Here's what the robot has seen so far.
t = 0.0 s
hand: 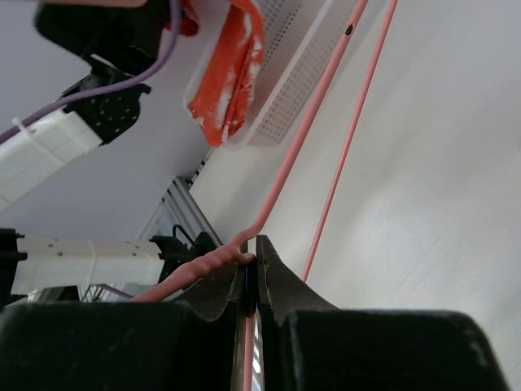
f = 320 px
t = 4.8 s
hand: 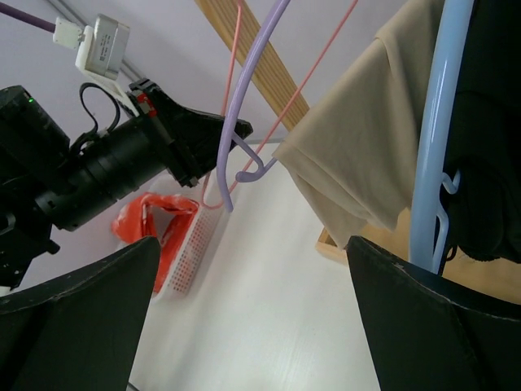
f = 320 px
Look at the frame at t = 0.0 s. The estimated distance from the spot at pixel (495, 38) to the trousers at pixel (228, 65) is 36.4 cm.
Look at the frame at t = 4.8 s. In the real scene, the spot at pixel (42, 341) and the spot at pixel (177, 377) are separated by 72.5 cm, point to point.
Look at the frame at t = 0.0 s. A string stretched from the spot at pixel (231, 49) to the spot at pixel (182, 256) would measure 34.8 cm.
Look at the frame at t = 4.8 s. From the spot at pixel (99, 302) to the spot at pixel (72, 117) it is 85.6 cm.
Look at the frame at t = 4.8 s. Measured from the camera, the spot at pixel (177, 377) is 68.5 cm away.
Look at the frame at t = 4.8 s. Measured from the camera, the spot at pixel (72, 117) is 79.7 cm away.
